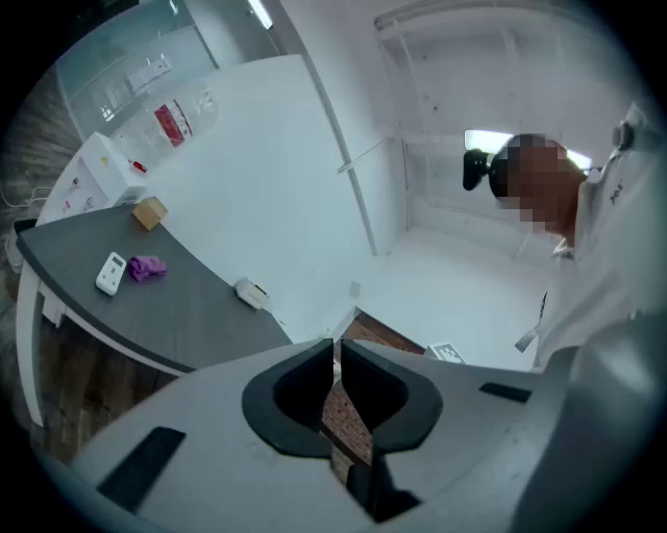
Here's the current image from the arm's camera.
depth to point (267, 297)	101 cm
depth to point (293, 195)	105 cm
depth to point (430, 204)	190 cm
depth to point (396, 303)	184 cm
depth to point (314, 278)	149 cm
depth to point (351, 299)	206 cm
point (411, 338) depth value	155 cm
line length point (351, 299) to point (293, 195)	149 cm
